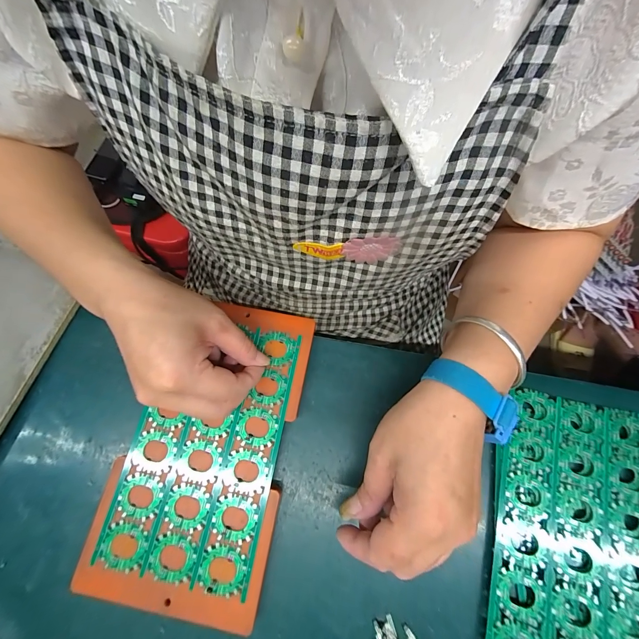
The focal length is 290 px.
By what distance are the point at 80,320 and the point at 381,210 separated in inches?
12.14

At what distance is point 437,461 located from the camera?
0.166m

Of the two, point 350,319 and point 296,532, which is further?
point 350,319

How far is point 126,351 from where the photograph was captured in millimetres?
189

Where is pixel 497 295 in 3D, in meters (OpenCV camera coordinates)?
(0.139, -0.019, 0.227)

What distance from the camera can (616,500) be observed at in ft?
0.766

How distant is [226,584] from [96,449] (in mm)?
157

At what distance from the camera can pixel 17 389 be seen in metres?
0.261

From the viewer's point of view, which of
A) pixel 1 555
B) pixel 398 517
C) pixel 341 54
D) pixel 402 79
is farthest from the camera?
pixel 1 555

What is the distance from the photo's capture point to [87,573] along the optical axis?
8.56 inches

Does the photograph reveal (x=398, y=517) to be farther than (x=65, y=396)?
No

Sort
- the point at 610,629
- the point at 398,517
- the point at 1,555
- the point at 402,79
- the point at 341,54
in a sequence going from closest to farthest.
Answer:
the point at 402,79
the point at 341,54
the point at 398,517
the point at 610,629
the point at 1,555

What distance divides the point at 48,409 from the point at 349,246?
12.13 inches

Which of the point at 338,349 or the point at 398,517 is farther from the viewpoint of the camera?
the point at 338,349

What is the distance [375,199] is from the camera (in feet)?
0.520

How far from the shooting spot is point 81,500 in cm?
24.5

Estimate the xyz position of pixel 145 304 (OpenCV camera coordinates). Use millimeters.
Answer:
(-112, -10, 187)

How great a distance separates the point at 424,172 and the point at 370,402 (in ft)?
0.657

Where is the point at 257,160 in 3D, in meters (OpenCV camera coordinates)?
(-0.031, -0.079, 0.144)

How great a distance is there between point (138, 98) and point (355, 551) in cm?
29.3

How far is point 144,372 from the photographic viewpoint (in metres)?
0.181

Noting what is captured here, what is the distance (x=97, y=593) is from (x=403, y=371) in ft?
0.966

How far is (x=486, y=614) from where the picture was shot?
221 mm
